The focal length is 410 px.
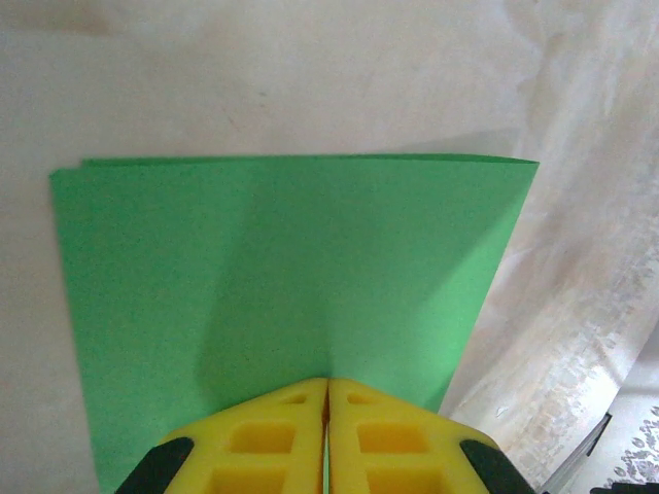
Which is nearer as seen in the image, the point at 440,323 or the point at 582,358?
the point at 440,323

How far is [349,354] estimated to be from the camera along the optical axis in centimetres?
9.4

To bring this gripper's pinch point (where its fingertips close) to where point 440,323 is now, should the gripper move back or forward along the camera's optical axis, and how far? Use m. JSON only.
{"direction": "forward", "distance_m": 0.018}

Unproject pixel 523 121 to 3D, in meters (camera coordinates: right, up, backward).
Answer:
(0.051, 0.033, -0.102)

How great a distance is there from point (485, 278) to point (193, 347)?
8.4 centimetres

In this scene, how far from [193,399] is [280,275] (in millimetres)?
27

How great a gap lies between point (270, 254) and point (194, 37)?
3.3cm

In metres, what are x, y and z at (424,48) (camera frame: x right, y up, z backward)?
(0.018, 0.036, -0.071)

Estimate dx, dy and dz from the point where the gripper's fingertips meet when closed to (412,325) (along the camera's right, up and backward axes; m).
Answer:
(0.022, 0.015, -0.011)

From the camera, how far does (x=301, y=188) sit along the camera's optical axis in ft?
0.215

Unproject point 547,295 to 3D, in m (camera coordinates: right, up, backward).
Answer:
(0.096, -0.019, -0.172)

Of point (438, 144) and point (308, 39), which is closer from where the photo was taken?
point (308, 39)

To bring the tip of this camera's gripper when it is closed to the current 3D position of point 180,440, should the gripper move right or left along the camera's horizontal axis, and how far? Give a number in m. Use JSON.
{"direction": "left", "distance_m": 0.023}

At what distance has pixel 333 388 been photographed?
0.083 metres

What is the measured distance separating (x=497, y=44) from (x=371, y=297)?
0.195 feet

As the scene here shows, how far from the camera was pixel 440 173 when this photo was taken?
0.274 feet

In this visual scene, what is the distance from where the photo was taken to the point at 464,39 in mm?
77

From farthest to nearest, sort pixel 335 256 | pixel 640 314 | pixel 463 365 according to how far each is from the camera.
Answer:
pixel 640 314 > pixel 463 365 > pixel 335 256

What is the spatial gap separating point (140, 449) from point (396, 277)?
0.060 metres

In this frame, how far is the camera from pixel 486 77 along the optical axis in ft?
0.280

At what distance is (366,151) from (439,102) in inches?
0.80

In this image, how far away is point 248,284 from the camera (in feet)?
0.222

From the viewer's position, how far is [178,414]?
70 millimetres

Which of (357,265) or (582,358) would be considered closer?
(357,265)

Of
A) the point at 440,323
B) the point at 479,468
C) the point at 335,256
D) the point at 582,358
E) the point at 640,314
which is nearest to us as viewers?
the point at 479,468

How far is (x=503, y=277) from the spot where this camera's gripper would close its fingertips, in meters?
0.076

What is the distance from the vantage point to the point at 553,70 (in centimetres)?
10.1
